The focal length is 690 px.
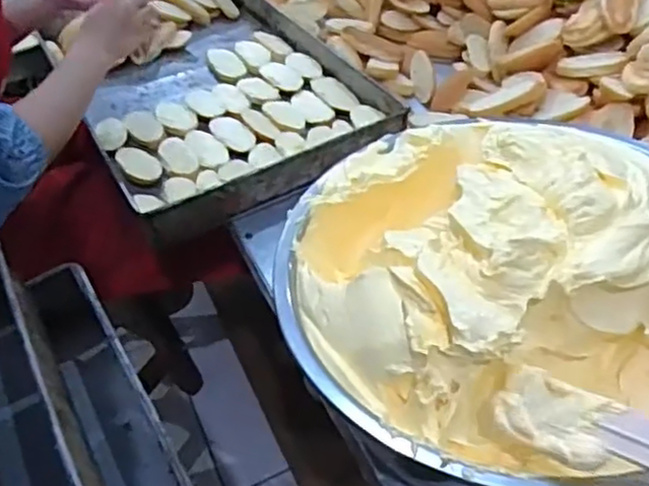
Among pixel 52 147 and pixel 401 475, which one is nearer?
pixel 401 475

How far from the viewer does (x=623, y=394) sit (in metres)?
0.501

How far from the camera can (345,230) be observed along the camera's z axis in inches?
25.77

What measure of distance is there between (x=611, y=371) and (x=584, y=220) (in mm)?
115

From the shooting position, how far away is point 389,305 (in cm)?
49.4

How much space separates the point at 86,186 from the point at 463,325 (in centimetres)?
58.5

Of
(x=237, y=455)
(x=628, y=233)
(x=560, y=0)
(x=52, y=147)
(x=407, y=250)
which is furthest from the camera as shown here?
(x=237, y=455)

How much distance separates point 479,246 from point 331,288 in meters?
0.127

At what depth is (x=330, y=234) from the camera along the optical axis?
2.136 ft

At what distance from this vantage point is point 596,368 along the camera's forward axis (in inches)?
20.01

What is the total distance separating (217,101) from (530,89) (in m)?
0.435

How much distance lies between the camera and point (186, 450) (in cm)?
132.8

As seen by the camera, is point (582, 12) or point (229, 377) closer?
point (582, 12)

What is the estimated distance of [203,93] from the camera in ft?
3.315

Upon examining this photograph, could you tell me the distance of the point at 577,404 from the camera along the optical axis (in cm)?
43.1

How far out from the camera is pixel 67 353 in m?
0.534

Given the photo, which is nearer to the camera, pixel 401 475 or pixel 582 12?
pixel 401 475

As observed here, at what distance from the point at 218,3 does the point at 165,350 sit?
2.111 ft

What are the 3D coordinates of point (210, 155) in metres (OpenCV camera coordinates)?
(-0.147, -0.113, 0.884)

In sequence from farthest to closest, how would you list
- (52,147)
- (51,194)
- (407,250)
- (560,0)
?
(560,0) > (51,194) > (52,147) > (407,250)

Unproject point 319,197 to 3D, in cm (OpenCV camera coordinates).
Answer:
(-0.5, -4.2, 62.0)

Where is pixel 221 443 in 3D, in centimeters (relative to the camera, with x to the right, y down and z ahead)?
(-19.2, 37.4, 131.8)

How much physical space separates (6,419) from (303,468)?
0.824 metres
